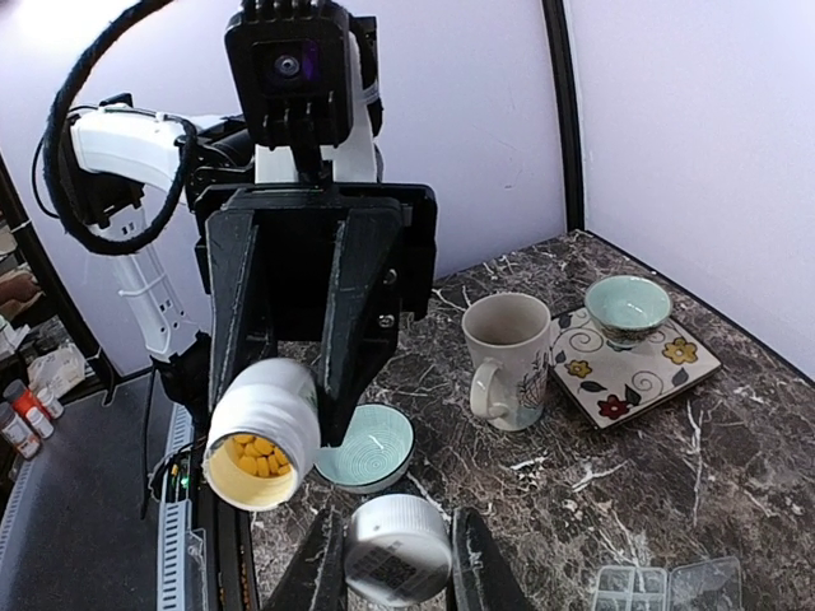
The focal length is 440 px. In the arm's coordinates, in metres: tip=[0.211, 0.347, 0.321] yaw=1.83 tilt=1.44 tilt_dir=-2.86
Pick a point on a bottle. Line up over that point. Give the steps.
Bottle: pixel (262, 433)
Spot straight below the gripper: (397, 528)
Gap right in the image ≈ -0.024 m
Gap up in the image ≈ 0.010 m
Image right, in the arm's axes = (cos(yaw), sin(yaw)) = (cos(1.83), sin(1.83)) = (-0.256, 0.967)
Image up, in the arm's axes = (-sin(yaw), cos(yaw)) = (-0.967, -0.256)
Move = gap right × image right + gap up × image up = -0.024 × (-0.256, 0.967) + 0.010 × (-0.967, -0.256) = (-0.004, -0.026) m
New position = tip + move = (0.211, 0.347) + (-0.004, -0.026) = (0.207, 0.321) m
Length of the move = √((-0.004)² + (-0.026)²) = 0.026 m
Already lined up (within 0.02 m)? 0.026 ≥ 0.02, so no
